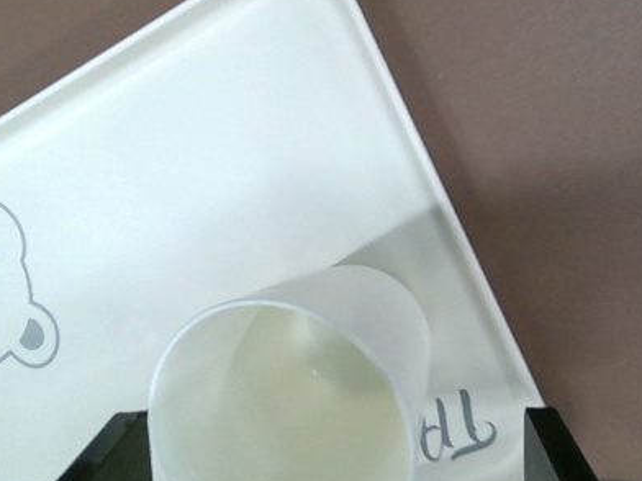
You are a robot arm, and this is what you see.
[INFO] point (613, 298) distance from the lettering at (461, 427): 75 millimetres
[INFO] closer to camera (point (220, 344) vs point (133, 449)): point (133, 449)
[INFO] point (154, 419) z-depth: 188 millimetres
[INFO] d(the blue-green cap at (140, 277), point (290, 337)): blue-green cap not found
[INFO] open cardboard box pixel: not found
